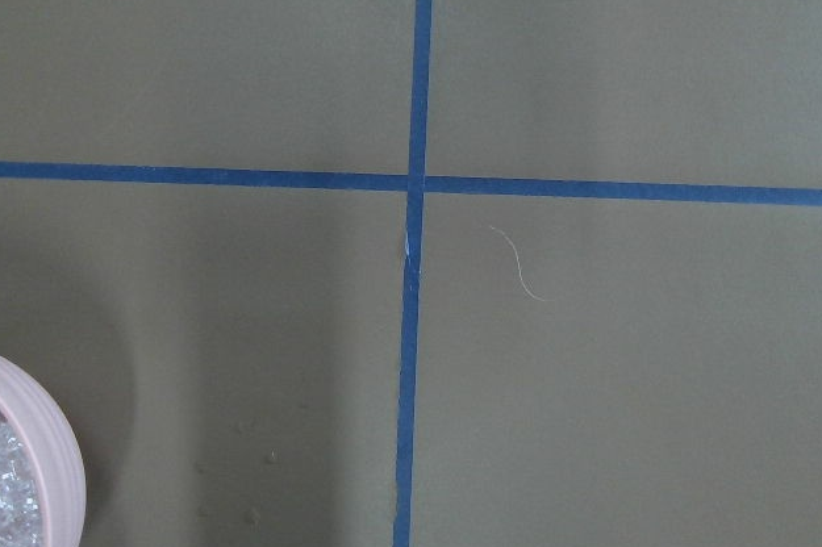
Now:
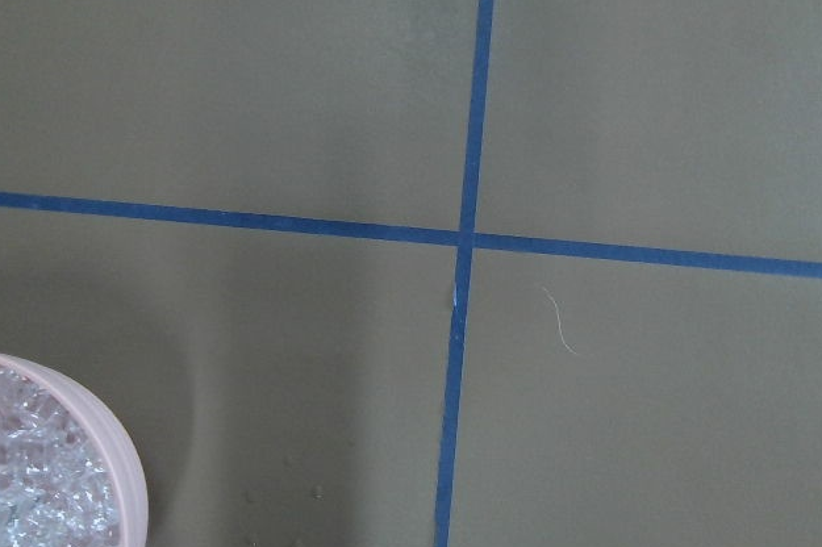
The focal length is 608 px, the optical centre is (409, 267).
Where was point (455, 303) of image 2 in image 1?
[408, 252]
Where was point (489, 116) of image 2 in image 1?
[435, 48]
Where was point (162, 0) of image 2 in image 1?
out of view
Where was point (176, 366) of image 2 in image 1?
[114, 334]
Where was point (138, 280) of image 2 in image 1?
[67, 245]
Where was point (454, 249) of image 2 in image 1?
[403, 194]
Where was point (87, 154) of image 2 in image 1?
[3, 113]
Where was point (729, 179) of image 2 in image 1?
[695, 104]
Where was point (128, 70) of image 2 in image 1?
[41, 19]
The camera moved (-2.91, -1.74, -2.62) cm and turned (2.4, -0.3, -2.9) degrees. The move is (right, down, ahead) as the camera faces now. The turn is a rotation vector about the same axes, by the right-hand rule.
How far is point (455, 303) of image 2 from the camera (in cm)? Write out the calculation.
Same point in image 1: (408, 252)
Lens distortion: small
Without the rotation = (408, 252) rotated by (-2.4, 0.3, 2.9) degrees = (411, 278)
Shift in x = 411 - 455 = -44 px
Pixels from centre = 411 - 409 = 2 px
Depth = (focal length * move right - pixels from centre * move ahead) / shift = (608 * (-2.91) - 2 * (-2.62)) / (-44) = (-1769.28 - (-5.24)) / (-44) = -1764.04 / (-44) = 40.1 cm
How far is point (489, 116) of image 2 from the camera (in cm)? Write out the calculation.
Same point in image 1: (435, 48)
Lens distortion: small
Without the rotation = (435, 48) rotated by (-2.4, 0.3, 2.9) degrees = (448, 78)
Shift in x = 448 - 489 = -41 px
Pixels from centre = 448 - 409 = 39 px
Depth = (focal length * move right - pixels from centre * move ahead) / shift = (608 * (-2.91) - 39 * (-2.62)) / (-41) = (-1769.28 - (-102.18)) / (-41) = -1667.1 / (-41) = 40.7 cm
